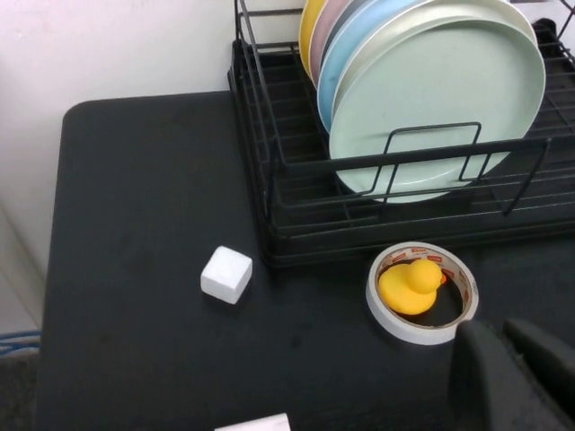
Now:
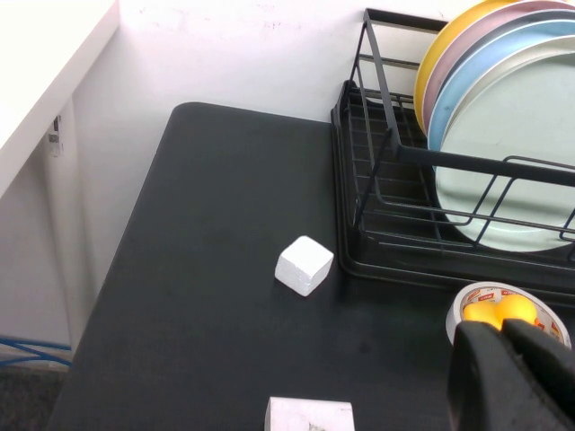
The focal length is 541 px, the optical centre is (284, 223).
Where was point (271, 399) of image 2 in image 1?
[216, 429]
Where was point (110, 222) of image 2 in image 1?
[41, 222]
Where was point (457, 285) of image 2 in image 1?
[371, 252]
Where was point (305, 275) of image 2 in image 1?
[229, 288]
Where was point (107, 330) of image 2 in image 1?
[56, 394]
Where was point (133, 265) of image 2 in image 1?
[64, 317]
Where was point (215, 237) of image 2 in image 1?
[137, 262]
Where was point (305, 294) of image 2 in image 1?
[234, 302]
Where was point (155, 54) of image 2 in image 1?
[28, 59]
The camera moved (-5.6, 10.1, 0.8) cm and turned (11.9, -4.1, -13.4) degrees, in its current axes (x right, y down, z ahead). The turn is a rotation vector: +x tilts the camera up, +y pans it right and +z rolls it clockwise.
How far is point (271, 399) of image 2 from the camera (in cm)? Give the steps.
In image 1: (216, 429)
Lens distortion: small
With the camera's turn undone = (216, 429) rotated by (-11.9, 4.1, 13.4) degrees = (186, 547)
Parallax in y = 547 − 399 = 148 px
Pixels from centre = 547 − 223 = 324 px
Depth = (focal length × move down − pixels from centre × move ahead) ÷ parallax = (541 × 10.1 − 324 × 0.8) ÷ 148 = (5464.1 − 259.2) ÷ 148 = 5204.9 ÷ 148 = 35.2 cm
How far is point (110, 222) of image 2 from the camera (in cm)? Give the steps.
In image 1: (41, 222)
Lens distortion: small
With the camera's turn undone = (41, 222) rotated by (-11.9, 4.1, 13.4) degrees = (77, 282)
Parallax in y = 282 − 222 = 60 px
Pixels from centre = 282 − 223 = 59 px
Depth = (focal length × move down − pixels from centre × move ahead) ÷ parallax = (541 × 10.1 − 59 × 0.8) ÷ 60 = (5464.1 − 47.2) ÷ 60 = 5416.9 ÷ 60 = 90.3 cm
